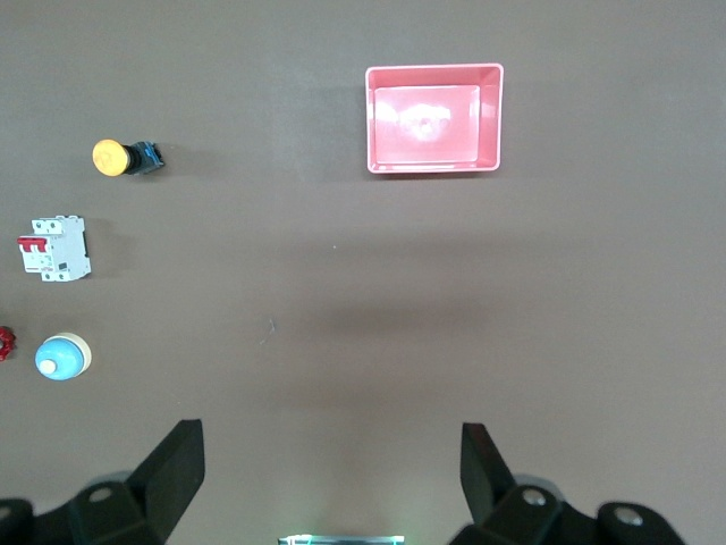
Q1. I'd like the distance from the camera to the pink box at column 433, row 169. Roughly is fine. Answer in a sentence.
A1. The pink box at column 433, row 169 lies at roughly 20 inches from the camera.

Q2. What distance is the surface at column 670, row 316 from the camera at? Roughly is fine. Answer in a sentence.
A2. From the look of it, the surface at column 670, row 316 is 23 inches from the camera.

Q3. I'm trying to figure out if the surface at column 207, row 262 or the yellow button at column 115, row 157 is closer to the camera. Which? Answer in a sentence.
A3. In this photo, of the surface at column 207, row 262 and the yellow button at column 115, row 157, the one closer to the camera is the yellow button at column 115, row 157.

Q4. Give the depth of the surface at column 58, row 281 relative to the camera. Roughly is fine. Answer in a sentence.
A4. Relative to the camera, the surface at column 58, row 281 sits at a depth of 23 inches.

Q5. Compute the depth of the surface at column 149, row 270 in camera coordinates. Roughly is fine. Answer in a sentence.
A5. The distance between the lens and the surface at column 149, row 270 is 23 inches.

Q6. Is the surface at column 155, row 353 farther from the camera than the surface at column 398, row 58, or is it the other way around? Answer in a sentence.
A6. Of the surface at column 155, row 353 and the surface at column 398, row 58, the more distant from the viewpoint is the surface at column 155, row 353.

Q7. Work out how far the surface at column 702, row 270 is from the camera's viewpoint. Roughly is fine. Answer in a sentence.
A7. The camera is separated from the surface at column 702, row 270 by 22 inches.

